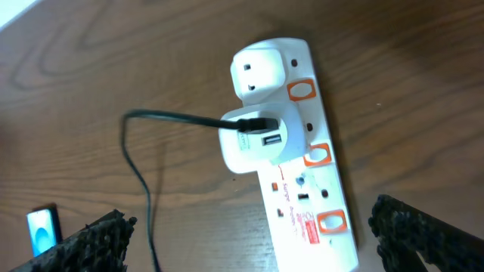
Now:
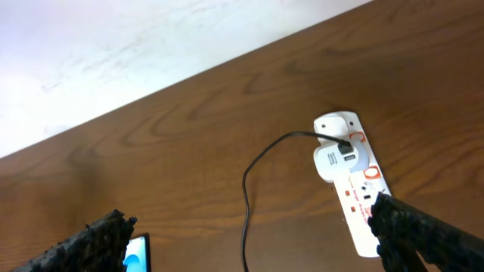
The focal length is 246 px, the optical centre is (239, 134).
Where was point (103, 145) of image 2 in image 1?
out of view
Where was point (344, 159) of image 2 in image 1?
[263, 141]
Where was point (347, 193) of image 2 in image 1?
[274, 186]
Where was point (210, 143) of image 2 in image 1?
[107, 88]
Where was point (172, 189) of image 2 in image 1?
[71, 151]
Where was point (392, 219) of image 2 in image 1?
on the gripper
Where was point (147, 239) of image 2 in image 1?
[53, 211]
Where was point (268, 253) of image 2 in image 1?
[178, 245]
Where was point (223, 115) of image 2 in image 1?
[119, 41]
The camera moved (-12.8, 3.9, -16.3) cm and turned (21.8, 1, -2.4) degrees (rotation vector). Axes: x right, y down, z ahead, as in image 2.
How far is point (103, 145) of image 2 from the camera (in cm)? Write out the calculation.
Match in image 1: out of view, so can't triangulate
Depth by eye ~ 62.2 cm
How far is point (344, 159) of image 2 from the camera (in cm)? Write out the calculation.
Match in image 1: (263, 141)
Lens distortion: small
Without the rotation = (263, 141) rotated by (-21.8, -1, 2.4) degrees = (258, 242)
Parallax in x = 258 - 344 = -86 px
Pixels from centre = 258 - 239 = 19 px
Depth = (focal length * move right - pixels from centre * move ahead) / parallax = (246 * (-12.8) - 19 * (-16.3)) / (-86) = (-3148.8 - (-309.7)) / (-86) = -2839.1 / (-86) = 33.0 cm
